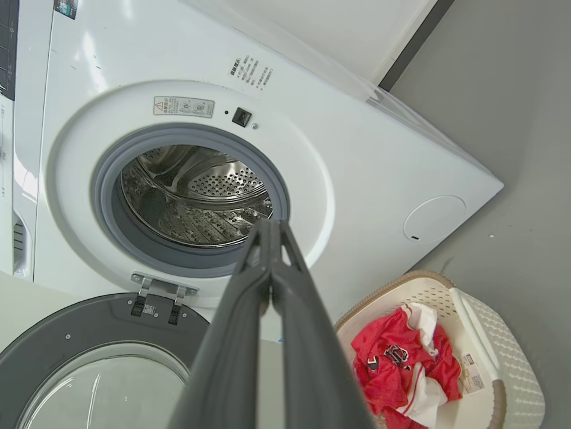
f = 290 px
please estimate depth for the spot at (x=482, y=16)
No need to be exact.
74 centimeters.

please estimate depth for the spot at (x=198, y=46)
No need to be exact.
34 centimeters.

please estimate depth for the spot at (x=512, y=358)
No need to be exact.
38 centimeters.

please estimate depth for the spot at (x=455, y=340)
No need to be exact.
54 centimeters.

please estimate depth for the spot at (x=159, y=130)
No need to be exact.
41 centimeters.

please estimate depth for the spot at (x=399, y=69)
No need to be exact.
96 centimeters.

